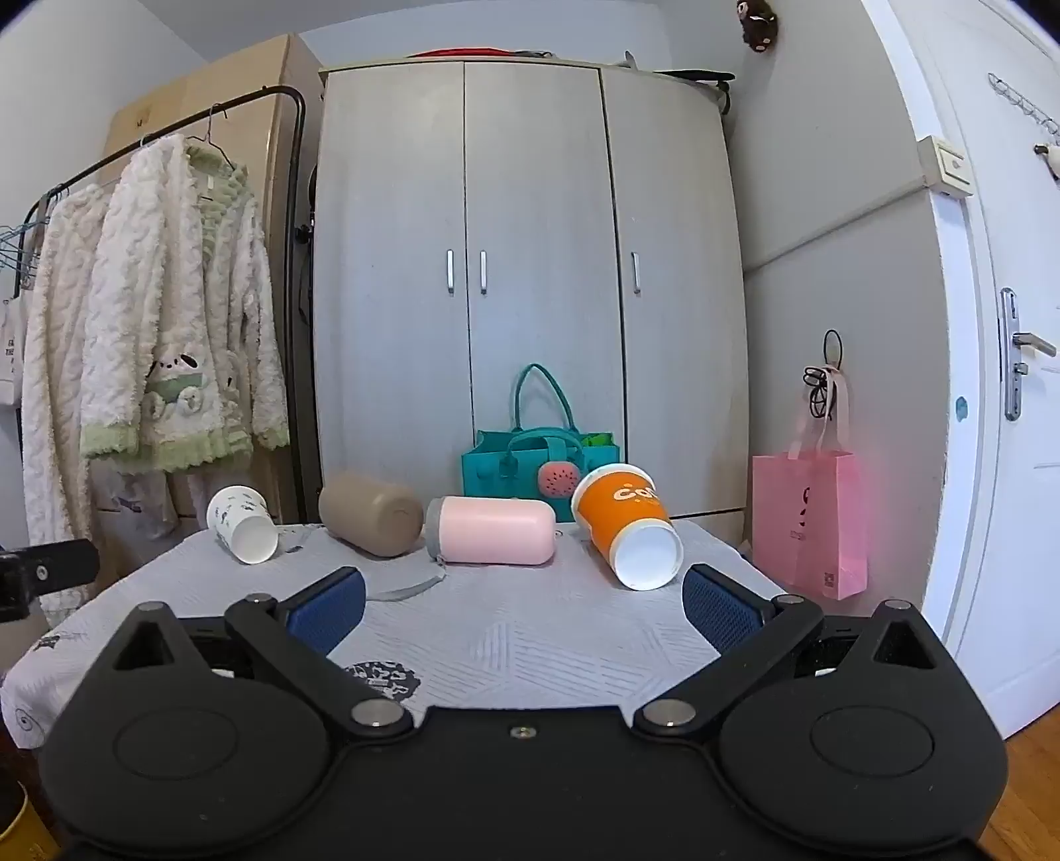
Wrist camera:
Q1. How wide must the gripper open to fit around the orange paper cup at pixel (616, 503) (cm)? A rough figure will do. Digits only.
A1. 7

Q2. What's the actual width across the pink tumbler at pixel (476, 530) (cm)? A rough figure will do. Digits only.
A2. 6

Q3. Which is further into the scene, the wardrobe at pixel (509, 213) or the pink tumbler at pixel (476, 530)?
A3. wardrobe

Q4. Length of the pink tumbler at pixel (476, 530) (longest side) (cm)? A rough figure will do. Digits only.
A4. 12

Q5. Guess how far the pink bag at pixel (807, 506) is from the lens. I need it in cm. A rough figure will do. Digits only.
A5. 84

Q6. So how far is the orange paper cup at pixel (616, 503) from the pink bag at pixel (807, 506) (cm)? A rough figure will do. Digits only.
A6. 63

